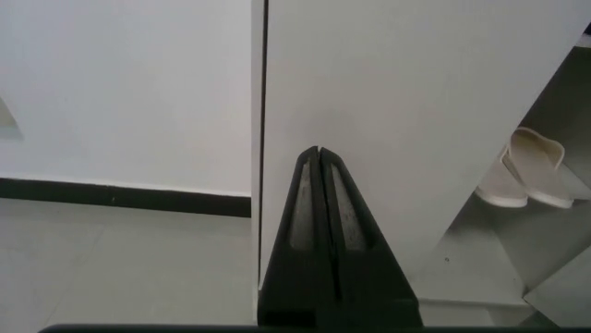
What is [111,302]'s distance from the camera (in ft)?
1.812

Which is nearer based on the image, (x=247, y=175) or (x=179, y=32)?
(x=179, y=32)

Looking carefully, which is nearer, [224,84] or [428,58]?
[428,58]

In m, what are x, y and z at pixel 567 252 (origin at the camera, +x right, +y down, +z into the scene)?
(0.392, 0.119, 0.437)

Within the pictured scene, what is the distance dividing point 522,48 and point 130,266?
684 mm

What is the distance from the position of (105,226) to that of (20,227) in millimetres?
175

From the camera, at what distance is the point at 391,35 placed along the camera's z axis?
209 millimetres

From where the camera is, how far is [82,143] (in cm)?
60.8

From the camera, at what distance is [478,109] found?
0.248 m

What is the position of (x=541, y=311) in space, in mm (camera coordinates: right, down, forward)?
(381, 219, 469)

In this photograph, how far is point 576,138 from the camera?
1.442 ft

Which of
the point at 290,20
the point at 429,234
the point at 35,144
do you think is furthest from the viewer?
the point at 35,144

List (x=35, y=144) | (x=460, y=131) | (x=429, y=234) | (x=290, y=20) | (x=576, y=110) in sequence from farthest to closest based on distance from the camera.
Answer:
(x=35, y=144), (x=576, y=110), (x=429, y=234), (x=460, y=131), (x=290, y=20)

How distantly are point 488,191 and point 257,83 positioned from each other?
311 millimetres

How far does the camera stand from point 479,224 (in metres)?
0.597

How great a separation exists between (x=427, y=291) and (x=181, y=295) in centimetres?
43.7

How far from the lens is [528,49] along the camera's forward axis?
0.217m

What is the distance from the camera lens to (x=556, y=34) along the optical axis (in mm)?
211

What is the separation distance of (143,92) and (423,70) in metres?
0.475

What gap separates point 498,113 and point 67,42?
0.597 metres

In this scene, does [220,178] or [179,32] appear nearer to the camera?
[179,32]

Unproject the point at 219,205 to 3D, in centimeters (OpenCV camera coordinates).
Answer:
(-17.0, 8.1, 68.5)

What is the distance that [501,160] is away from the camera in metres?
0.422
